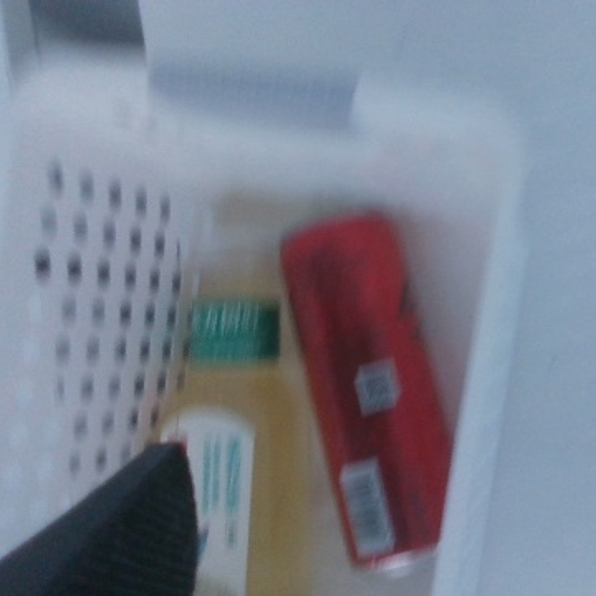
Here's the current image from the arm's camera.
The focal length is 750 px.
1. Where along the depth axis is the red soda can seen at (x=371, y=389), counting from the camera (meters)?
0.326 m
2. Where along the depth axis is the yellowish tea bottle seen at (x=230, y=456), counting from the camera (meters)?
0.325 m
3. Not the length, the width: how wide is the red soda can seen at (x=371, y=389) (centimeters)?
5.4 cm
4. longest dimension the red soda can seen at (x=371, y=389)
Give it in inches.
6.0 in
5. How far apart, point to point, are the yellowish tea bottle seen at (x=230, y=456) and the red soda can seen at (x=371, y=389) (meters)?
0.067 m
